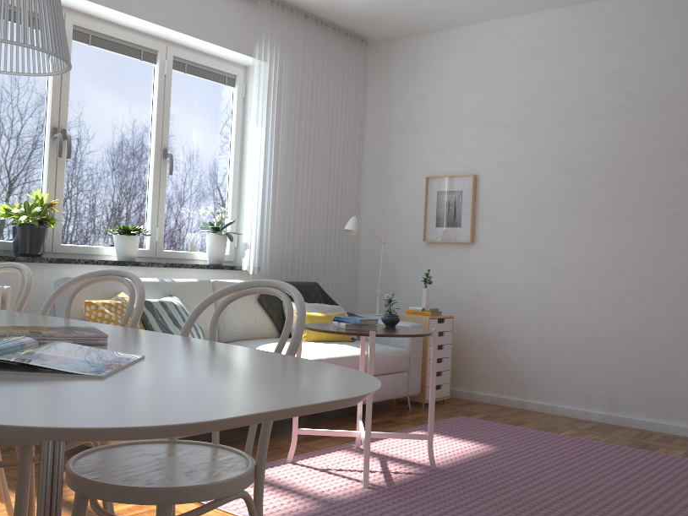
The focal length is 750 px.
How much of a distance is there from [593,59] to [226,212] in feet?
9.33

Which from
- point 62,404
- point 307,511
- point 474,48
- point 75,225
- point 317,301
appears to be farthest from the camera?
point 474,48

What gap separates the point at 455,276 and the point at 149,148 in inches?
98.0

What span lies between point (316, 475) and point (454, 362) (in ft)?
8.62

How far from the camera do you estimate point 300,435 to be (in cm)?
424

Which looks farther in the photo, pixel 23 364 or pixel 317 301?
pixel 317 301

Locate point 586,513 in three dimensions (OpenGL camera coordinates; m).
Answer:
(0.98, -1.03, -3.04)

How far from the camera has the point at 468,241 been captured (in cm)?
574

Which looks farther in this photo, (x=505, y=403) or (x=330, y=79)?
(x=330, y=79)

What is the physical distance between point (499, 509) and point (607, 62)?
339 cm

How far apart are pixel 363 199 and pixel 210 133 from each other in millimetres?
1571

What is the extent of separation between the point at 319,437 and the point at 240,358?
2865 millimetres

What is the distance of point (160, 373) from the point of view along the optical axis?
1.21 m

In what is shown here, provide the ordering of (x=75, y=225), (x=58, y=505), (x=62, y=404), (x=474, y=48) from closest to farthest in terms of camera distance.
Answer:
(x=62, y=404) → (x=58, y=505) → (x=75, y=225) → (x=474, y=48)

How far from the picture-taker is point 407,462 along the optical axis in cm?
372

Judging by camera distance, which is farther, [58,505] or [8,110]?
[8,110]

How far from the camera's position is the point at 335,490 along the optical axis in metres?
3.19

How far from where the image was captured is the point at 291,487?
319 cm

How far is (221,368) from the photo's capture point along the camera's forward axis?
4.28ft

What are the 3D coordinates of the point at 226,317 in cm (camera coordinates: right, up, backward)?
(-75, -38, -476)

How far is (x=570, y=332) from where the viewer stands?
5.26m

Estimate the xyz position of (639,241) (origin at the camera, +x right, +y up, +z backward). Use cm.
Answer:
(196, 11, -499)

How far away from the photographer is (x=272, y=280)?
1.87m
